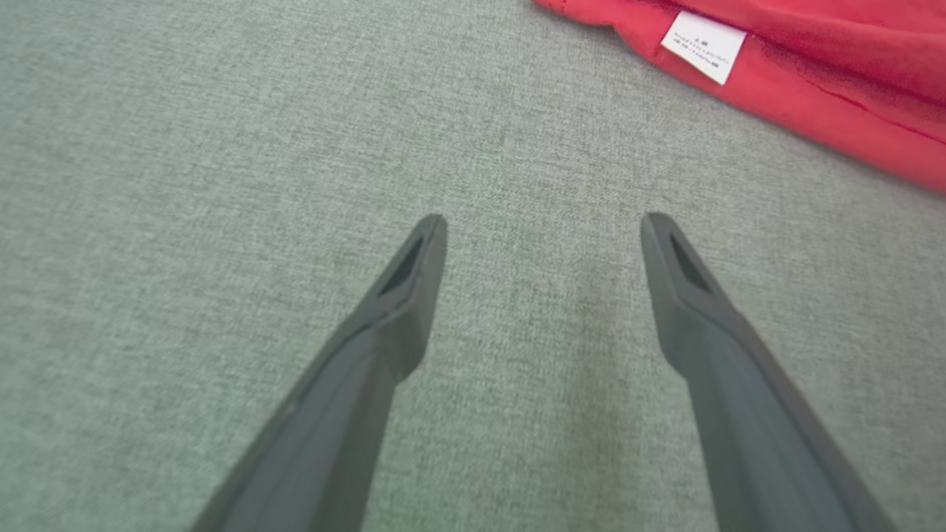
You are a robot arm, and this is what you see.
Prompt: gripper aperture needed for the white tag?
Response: 2.6 cm

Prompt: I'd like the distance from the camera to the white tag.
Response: 17.4 cm

